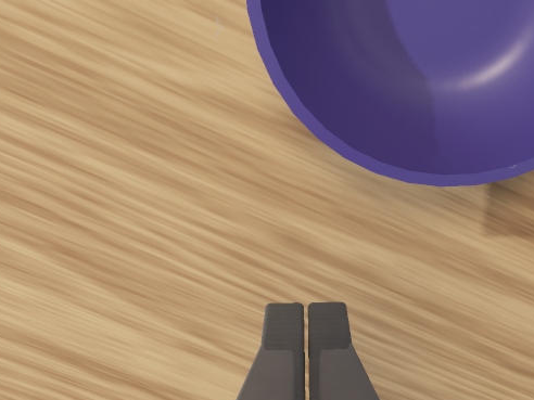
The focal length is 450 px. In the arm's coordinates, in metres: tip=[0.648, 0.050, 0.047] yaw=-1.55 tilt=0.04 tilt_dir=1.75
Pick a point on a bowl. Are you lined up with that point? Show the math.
Bowl: at (453, 25)
Spot straight below the gripper: (310, 236)
Offset right in the image ≈ 0.037 m
Offset up in the image ≈ 0.063 m
Image right, in the arm's axes = (cos(yaw), sin(yaw)) = (cos(-1.55), sin(-1.55)) = (0.021, -1.000)
Image up, in the arm's axes = (-sin(yaw), cos(yaw)) = (1.000, 0.021)
Move = offset right × image right + offset up × image up = 0.037 × (0.021, -1.000) + 0.063 × (1.000, 0.021) = (0.064, -0.036) m
Goal = tip + move = (0.648, 0.050) + (0.064, -0.036) = (0.712, 0.014) m
Distance to move = √(0.064² + (-0.036)²) = 0.073 m
Lined up (within 0.02 m)? 0.073 ≥ 0.02, so no
